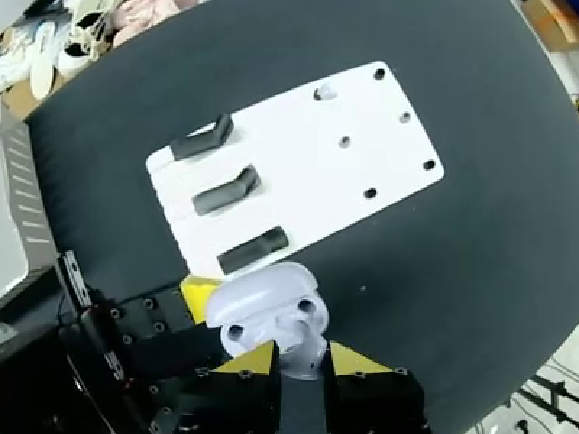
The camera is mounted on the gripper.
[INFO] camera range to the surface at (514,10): 0.363 meters
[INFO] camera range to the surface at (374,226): 0.318 meters
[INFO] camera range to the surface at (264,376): 0.082 meters
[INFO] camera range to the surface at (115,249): 0.303 meters
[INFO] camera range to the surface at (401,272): 0.316 meters
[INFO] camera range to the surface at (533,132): 0.340 meters
